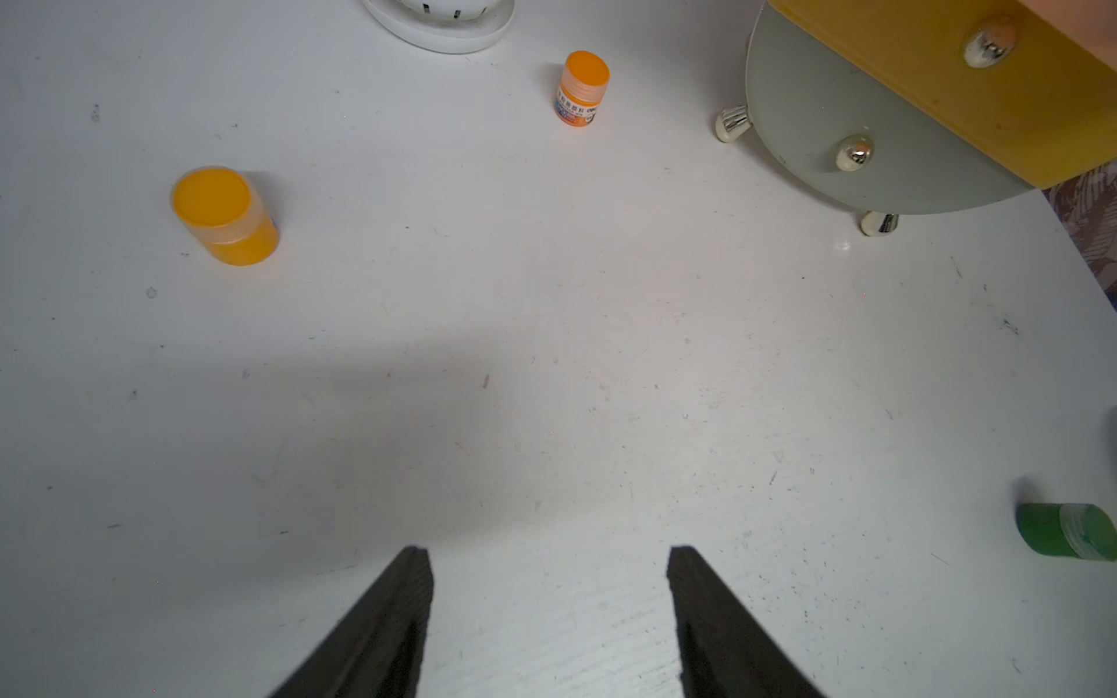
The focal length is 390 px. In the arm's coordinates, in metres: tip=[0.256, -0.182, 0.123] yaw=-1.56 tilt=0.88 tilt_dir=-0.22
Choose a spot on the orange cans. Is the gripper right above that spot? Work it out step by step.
Orange cans: pixel (221, 215)
Going straight down, the gripper lands at: (491, 533)
Error right in the picture ≈ -0.137 m
Error up in the picture ≈ 0.129 m
Picture right, in the arm's axes = (cos(yaw), sin(yaw)) = (cos(-1.56), sin(-1.56)) = (0.011, -1.000)
Picture up, in the arm's axes = (-sin(yaw), cos(yaw)) = (1.000, 0.011)
Move = error right * picture right + error up * picture up = -0.137 * (0.011, -1.000) + 0.129 * (1.000, 0.011) = (0.127, 0.138) m
New position = tip + move = (0.256, -0.182) + (0.127, 0.138) = (0.383, -0.044) m
Distance to move = sqrt(0.127^2 + 0.138^2) = 0.188 m
Lined up (within 0.02 m)? 0.188 >= 0.02, so no
